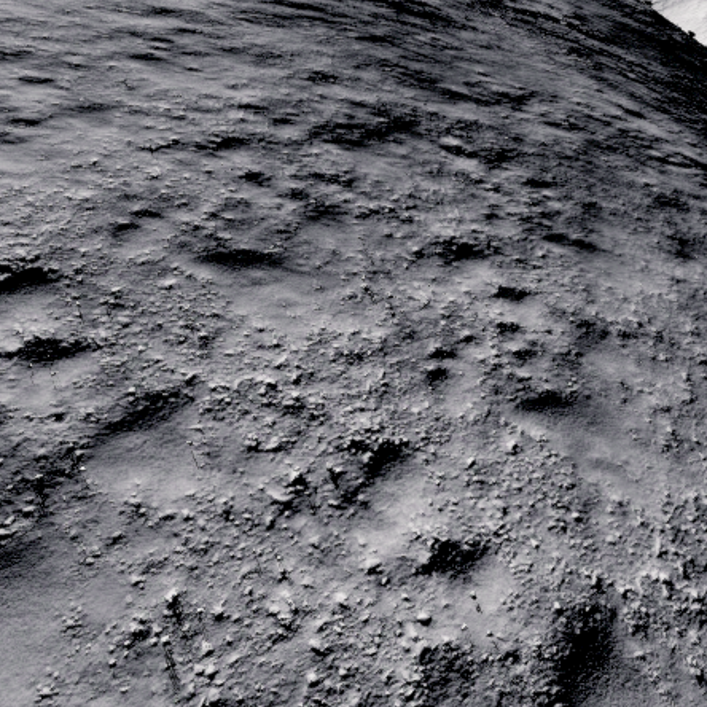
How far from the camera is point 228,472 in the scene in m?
4.40

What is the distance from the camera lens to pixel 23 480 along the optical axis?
394cm

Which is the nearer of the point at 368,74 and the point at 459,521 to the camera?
the point at 459,521

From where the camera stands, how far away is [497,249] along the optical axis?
317 inches

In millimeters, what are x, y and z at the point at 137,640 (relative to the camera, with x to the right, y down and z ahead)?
(-1442, 1902, 3496)

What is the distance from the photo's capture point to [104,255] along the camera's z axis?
5.68 metres

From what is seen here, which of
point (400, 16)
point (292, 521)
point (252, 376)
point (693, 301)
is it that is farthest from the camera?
point (400, 16)

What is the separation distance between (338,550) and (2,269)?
173 inches

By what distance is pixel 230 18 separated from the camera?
463 inches

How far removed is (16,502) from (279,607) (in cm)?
211

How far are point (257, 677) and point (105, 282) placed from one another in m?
4.05

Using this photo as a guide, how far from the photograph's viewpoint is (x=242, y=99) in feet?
29.7

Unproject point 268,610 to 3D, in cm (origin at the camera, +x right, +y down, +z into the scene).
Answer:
(-62, 185, 381)

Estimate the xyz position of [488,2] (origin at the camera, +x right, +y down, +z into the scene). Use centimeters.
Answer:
(568, -1487, 2072)

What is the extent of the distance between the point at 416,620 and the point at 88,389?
337 cm

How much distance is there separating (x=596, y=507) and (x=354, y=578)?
2.65m

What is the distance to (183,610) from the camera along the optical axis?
145 inches

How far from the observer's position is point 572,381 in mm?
6390

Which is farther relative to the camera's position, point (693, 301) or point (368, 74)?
point (368, 74)

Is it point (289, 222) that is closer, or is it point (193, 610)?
point (193, 610)

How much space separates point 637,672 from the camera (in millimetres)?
4255

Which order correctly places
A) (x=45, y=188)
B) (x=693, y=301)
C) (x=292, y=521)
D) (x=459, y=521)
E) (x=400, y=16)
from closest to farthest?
(x=292, y=521) < (x=459, y=521) < (x=45, y=188) < (x=693, y=301) < (x=400, y=16)

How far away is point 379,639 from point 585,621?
5.88 ft
